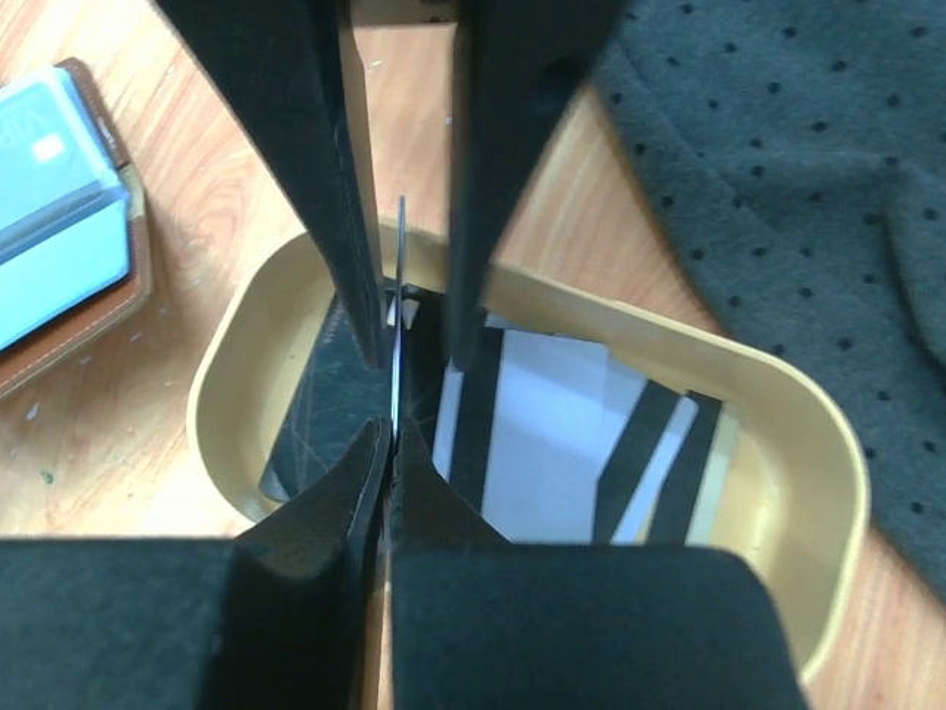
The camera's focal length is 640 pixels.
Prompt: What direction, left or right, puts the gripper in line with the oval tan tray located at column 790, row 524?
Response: From the hand's current position, the oval tan tray is to the right.

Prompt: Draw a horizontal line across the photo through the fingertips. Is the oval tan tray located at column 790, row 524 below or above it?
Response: In the photo, the oval tan tray located at column 790, row 524 is below the fingertips.

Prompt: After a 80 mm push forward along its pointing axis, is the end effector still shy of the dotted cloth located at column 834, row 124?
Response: yes

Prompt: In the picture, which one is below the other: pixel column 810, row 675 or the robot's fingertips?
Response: In the picture, pixel column 810, row 675 is below the robot's fingertips.

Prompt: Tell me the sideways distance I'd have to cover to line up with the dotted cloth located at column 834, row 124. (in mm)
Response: The left-right offset of the dotted cloth located at column 834, row 124 with respect to the end effector is 155 mm to the right.

